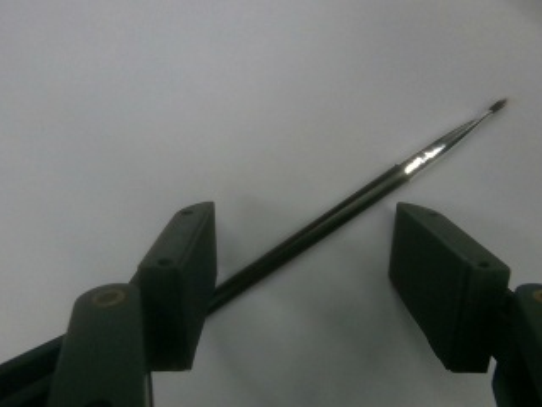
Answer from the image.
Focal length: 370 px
> What distance is the surface at <370, 231> from the camera at?
11.3cm.
> Need depth of the thin black brush at <387, 182> from the camera.
11.3cm.
> What's the z-distance of the surface at <261, 199> from the camera?
11.6cm.
> Give the depth of the surface at <459, 48> relative to the camera.
11.4cm.
